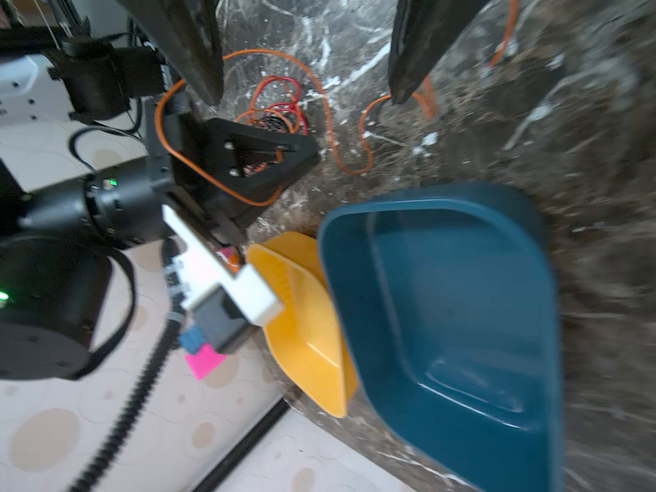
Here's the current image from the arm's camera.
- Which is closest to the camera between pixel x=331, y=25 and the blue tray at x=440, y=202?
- the blue tray at x=440, y=202
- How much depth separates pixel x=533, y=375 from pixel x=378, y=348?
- around 7.4 centimetres
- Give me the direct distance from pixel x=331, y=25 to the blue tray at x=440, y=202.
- around 16.8 centimetres
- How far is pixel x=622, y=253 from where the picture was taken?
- around 17.1 centimetres
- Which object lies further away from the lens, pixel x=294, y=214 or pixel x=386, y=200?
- pixel x=294, y=214
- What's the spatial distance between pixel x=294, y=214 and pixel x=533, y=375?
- around 27.9 centimetres
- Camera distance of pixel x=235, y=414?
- around 73.7 centimetres
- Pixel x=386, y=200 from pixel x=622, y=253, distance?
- around 13.4 centimetres
